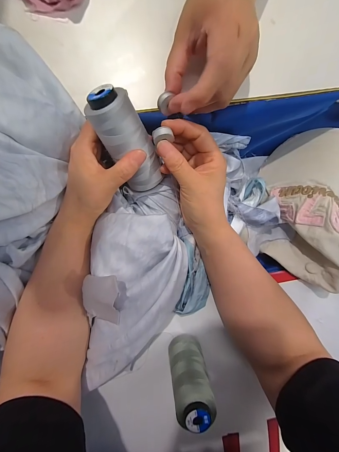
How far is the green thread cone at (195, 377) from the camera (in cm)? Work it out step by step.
Endpoints: (185, 333), (198, 433)
Real size ≈ 12.3 cm
Apparent size = √((198 − 185)² + (433 − 333)²) = 101 px
Focal length ≈ 220 px
Distance from the camera = focal length × real size ÷ apparent size = 220 × 12.3 ÷ 101 = 26.8 cm
